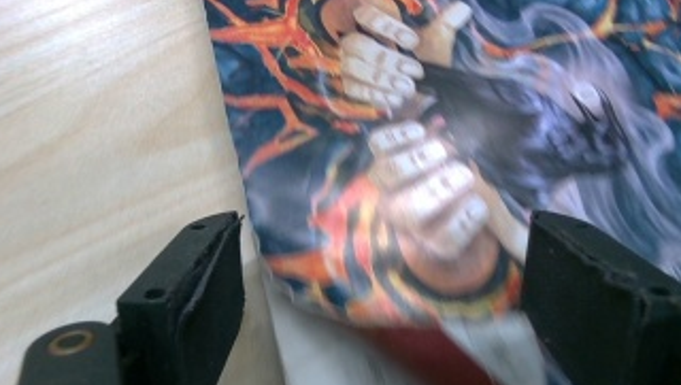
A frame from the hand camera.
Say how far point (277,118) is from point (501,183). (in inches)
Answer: 2.1 inches
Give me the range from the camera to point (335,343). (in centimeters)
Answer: 8.9 centimeters
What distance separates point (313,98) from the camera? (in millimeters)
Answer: 114 millimeters
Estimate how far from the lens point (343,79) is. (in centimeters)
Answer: 11.7 centimeters
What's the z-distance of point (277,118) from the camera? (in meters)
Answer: 0.111 meters
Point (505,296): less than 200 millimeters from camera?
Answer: yes
